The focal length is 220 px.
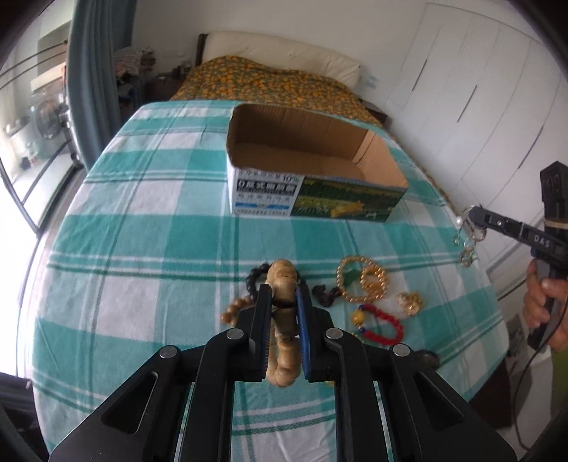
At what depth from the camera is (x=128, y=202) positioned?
27.2cm

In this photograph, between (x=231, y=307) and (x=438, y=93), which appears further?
(x=438, y=93)

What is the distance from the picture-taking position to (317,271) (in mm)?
278

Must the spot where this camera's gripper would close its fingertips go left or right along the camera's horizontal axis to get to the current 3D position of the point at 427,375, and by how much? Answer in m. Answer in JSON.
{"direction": "right", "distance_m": 0.050}

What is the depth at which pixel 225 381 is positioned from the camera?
0.180 feet

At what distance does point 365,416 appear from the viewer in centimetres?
4.1

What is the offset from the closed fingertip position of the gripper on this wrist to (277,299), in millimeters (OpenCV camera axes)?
(-2, 1, -11)

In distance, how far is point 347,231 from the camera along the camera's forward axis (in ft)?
1.10

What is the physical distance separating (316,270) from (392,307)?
4.83 inches

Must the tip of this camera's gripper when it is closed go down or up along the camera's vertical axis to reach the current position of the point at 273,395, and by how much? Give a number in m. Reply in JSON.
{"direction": "down", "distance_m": 0.123}

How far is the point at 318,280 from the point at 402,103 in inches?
111.91

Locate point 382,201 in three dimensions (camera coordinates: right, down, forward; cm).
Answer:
(15.8, -5.4, 31.9)

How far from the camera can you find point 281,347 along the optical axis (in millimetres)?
111

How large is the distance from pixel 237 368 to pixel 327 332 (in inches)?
1.45

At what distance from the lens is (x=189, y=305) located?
0.21 meters

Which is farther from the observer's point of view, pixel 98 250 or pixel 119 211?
pixel 119 211

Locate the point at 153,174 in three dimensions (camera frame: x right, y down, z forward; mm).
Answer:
(-219, -103, 316)

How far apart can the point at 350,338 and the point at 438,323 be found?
0.31 metres

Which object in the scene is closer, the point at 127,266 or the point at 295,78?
the point at 127,266

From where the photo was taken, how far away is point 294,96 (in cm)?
158.3

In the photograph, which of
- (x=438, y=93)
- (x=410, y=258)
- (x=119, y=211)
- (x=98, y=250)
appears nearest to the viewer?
(x=98, y=250)

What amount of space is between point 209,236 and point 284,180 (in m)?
0.12

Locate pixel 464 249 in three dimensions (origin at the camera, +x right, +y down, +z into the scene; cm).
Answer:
(44.0, 3.3, 39.4)

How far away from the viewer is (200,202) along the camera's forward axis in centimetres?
30.4

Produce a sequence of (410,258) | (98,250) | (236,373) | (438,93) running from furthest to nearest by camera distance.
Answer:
(438,93) → (410,258) → (98,250) → (236,373)

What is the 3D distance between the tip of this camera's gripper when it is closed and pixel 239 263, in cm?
14.0

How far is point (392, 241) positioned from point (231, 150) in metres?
0.30
